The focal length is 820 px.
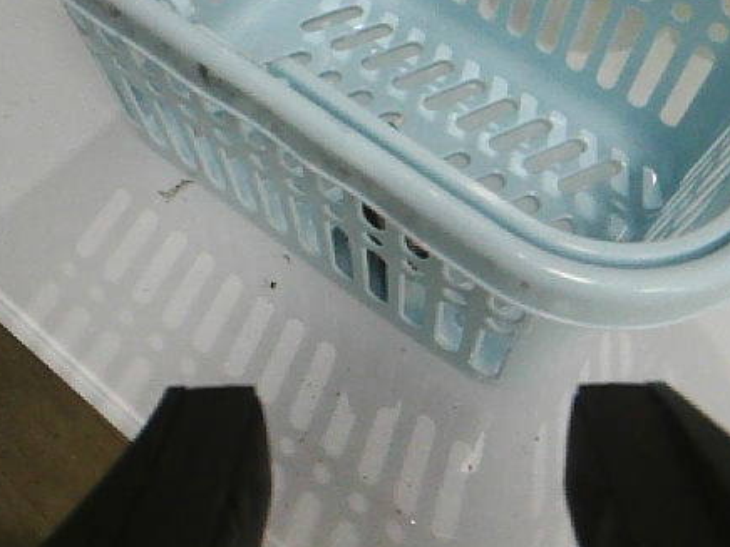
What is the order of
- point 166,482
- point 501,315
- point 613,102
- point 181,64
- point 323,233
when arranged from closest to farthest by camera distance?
point 166,482, point 181,64, point 501,315, point 323,233, point 613,102

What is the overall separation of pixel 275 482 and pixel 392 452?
5.3 cm

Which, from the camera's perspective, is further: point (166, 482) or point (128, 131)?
point (128, 131)

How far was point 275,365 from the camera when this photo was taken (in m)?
0.389

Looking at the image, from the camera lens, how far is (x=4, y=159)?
1.420 feet

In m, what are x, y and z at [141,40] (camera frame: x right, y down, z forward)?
(-0.068, -0.071, 0.251)

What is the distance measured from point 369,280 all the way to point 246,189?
2.76 inches

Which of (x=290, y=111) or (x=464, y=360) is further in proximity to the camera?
(x=464, y=360)

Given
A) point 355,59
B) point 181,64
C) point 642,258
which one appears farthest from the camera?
point 355,59

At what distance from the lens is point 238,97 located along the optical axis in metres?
0.233

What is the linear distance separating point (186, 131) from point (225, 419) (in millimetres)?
275

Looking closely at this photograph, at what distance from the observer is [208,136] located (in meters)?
0.346

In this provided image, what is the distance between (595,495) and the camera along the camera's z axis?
9.8cm

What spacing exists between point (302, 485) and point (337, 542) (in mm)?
28

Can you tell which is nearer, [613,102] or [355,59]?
[613,102]

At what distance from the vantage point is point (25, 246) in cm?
41.2

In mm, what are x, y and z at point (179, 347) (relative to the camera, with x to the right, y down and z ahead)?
(-86, 34, 392)

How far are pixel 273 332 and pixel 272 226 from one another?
0.165ft

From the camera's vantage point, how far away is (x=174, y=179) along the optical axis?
42.9cm

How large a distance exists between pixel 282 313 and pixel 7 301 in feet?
0.423

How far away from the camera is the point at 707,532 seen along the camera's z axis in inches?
3.28

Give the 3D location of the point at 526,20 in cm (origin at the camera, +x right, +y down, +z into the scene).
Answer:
(8.6, -13.4, 42.8)

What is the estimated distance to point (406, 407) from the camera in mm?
381
